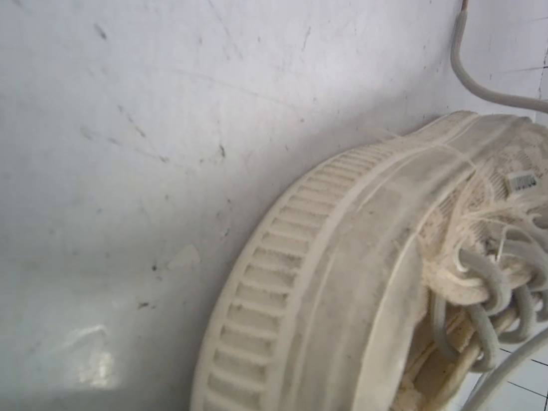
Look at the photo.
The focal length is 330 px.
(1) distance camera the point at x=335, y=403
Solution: About 6.7cm
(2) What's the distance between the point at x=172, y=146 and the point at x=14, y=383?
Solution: About 5.1cm
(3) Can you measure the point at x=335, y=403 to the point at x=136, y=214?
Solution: About 5.5cm
